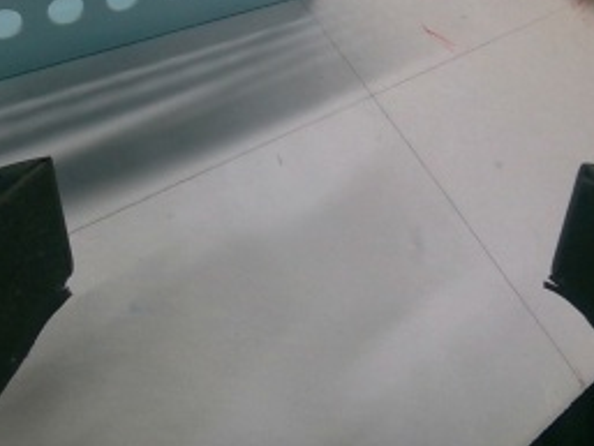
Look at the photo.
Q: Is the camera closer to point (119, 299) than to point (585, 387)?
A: yes
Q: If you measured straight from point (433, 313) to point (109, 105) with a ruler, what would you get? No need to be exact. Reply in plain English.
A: Estimated: 0.11 m.
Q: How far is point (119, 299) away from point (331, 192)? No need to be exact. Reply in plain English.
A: Estimated: 0.07 m.
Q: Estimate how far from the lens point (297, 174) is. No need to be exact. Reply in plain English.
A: Roughly 0.15 m.
